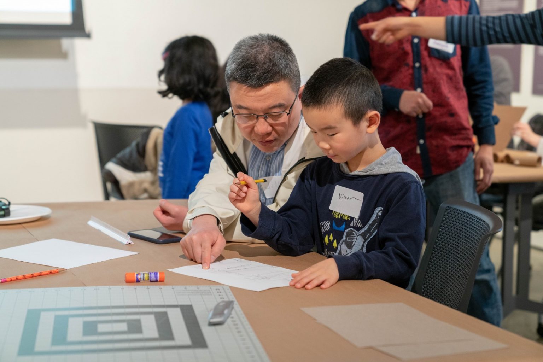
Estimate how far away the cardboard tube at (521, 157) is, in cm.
300.6
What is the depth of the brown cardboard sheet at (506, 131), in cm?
304.7
